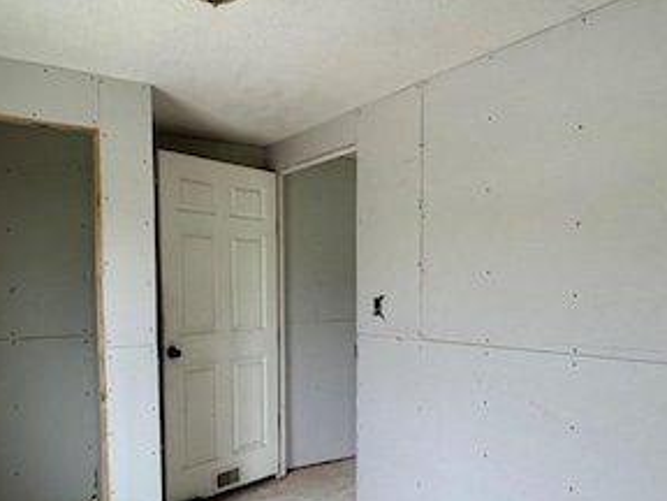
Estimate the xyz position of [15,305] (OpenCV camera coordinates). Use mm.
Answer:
(-1749, 318, 3224)

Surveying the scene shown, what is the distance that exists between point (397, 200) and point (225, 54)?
1.03m

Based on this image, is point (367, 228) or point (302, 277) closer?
point (367, 228)

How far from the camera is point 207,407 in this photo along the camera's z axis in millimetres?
3532

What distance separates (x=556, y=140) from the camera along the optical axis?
2291mm

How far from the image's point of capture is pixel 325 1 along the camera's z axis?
2.09 meters

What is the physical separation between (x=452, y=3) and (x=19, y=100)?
1761 millimetres

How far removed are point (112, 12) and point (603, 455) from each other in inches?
90.0

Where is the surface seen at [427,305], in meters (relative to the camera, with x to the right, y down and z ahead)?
(0.43, 0.27, 2.79)

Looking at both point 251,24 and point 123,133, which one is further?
point 123,133

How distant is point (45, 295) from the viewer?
3.32 m

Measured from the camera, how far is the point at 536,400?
2276 millimetres

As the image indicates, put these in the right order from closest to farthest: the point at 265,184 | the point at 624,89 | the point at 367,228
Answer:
the point at 624,89, the point at 367,228, the point at 265,184

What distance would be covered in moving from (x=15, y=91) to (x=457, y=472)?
2493 millimetres

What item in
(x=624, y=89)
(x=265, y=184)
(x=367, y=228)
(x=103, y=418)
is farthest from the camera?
(x=265, y=184)

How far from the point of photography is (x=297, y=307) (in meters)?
4.21

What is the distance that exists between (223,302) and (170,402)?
2.25ft

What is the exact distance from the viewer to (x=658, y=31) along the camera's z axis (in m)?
2.02

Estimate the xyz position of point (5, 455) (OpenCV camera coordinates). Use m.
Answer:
(-1.80, 1.14, 3.11)

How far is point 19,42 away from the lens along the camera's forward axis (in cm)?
239

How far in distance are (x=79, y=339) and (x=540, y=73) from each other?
9.01 feet

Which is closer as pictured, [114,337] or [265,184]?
[114,337]

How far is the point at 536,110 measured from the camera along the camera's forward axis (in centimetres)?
238
